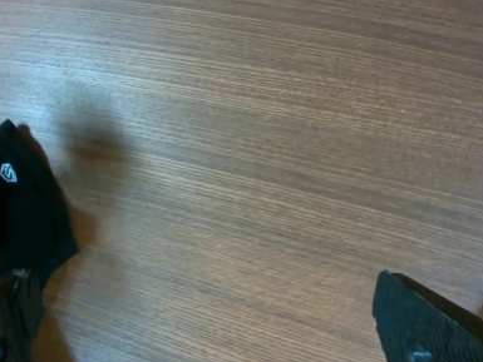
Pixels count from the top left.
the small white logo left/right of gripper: left
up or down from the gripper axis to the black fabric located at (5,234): down
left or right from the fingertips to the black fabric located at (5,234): left
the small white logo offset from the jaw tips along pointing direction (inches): 10
